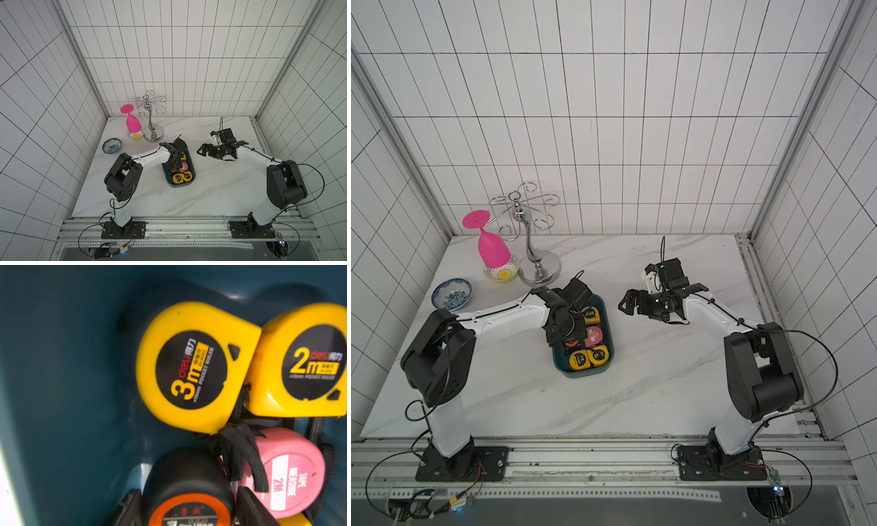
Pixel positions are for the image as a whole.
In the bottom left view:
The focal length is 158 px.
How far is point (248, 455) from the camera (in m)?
0.084
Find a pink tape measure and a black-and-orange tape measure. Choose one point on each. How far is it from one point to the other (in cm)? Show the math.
Pink tape measure: pixel (294, 477), depth ≈ 10.1 cm
Black-and-orange tape measure: pixel (186, 472), depth ≈ 8.1 cm
Offset in the image plane ≈ 7.0 cm
Depth offset = 10.1 − 8.1 = 2.0 cm
Total distance = √(offset in the image plane² + depth offset²) = √(7.0² + 2.0²) = 7.3 cm
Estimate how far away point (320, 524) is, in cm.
11.5
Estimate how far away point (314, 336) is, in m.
0.076
